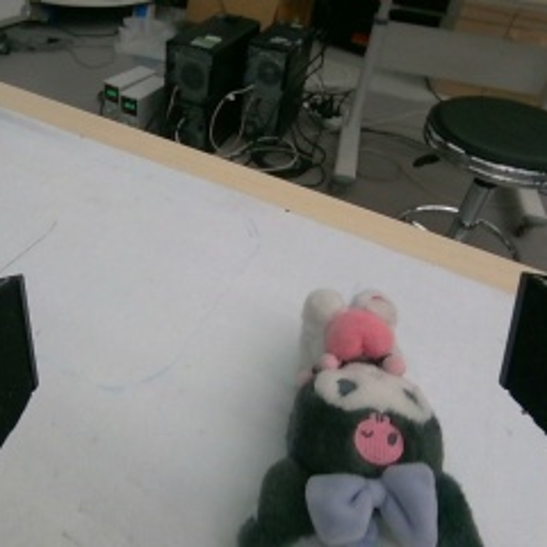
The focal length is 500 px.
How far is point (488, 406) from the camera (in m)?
0.26
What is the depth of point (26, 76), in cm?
214.3
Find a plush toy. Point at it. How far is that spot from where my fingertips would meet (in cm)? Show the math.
Where the fingertips would meet: at (253, 301), depth ≈ 11.2 cm
Plush toy: at (347, 331), depth ≈ 22.4 cm
Forward = object depth − fingertip depth = 22.4 − 11.2 = 11.2 cm
Right of the fingertips ≈ 5.1 cm
Down from the fingertips ≈ 2.0 cm
Total distance = √(forward² + right² + down²) = √(11.2² + 5.1² + 2.0²) = 12.5 cm
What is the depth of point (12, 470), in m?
0.22
